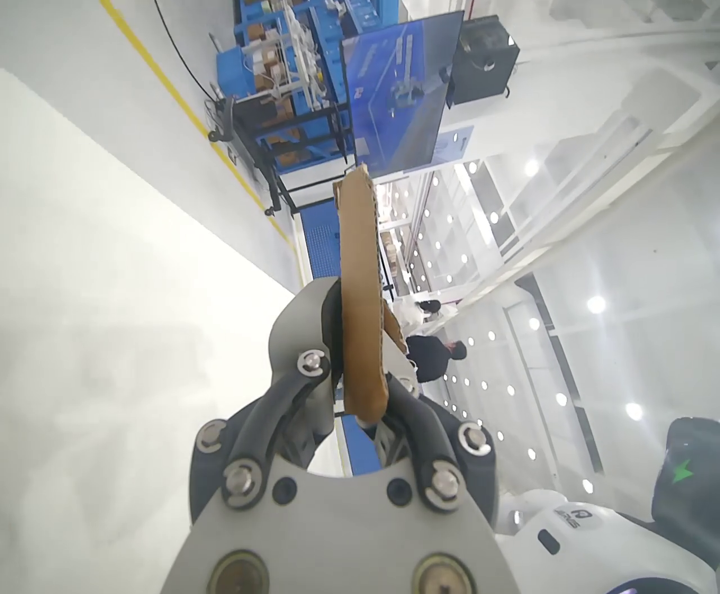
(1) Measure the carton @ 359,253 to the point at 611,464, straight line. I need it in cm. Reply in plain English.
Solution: The vector from the carton @ 359,253 to the point at 611,464 has a length of 542 cm.
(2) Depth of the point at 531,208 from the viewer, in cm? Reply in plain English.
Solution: Measured from the camera, the point at 531,208 is 407 cm away.
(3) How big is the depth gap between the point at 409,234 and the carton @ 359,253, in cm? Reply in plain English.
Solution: The difference in camera distance, the point at 409,234 minus the carton @ 359,253, is 628 cm.
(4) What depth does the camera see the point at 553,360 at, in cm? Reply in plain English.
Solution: The z-distance from the camera to the point at 553,360 is 420 cm.
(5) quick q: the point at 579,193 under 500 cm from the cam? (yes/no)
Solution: Yes.
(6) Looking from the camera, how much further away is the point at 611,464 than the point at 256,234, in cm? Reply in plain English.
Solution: With the point at 256,234 set to zero depth, the point at 611,464 sits at 99 cm.
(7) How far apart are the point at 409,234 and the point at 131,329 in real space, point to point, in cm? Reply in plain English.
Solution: The point at 409,234 and the point at 131,329 are 661 cm apart.
